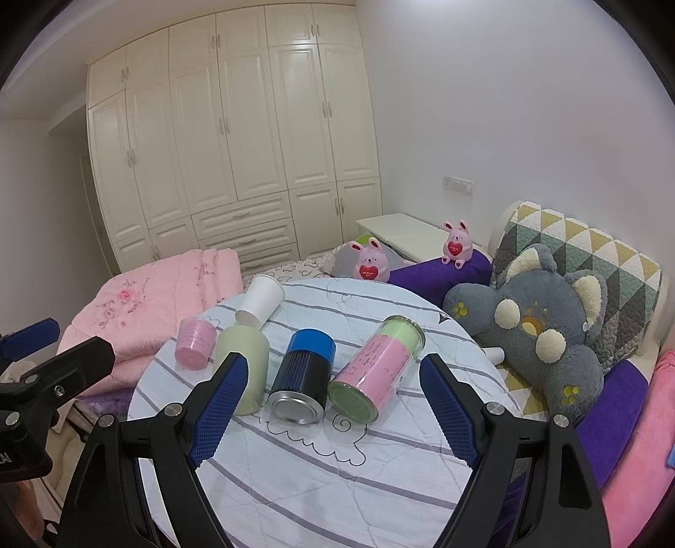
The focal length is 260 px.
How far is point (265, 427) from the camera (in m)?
0.27
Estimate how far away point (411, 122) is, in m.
1.38
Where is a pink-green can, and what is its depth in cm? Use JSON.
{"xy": [362, 389], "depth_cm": 24.1}
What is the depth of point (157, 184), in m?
1.52
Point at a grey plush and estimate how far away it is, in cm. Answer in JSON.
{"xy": [547, 299], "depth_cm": 53.6}
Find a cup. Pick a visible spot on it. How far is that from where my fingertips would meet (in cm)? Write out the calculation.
Where the fingertips would meet: pixel (335, 361), depth ~ 12.9 cm
Cup: pixel (265, 294), depth ~ 44.4 cm
Forward = object depth - fingertip depth = 44.4 - 12.9 = 31.5 cm
Right of the fingertips ~ -11.9 cm
Down from the fingertips ~ -2.8 cm
Distance = sqrt(forward**2 + right**2 + down**2) = sqrt(31.5**2 + (-11.9)**2 + (-2.8)**2) = 33.8 cm
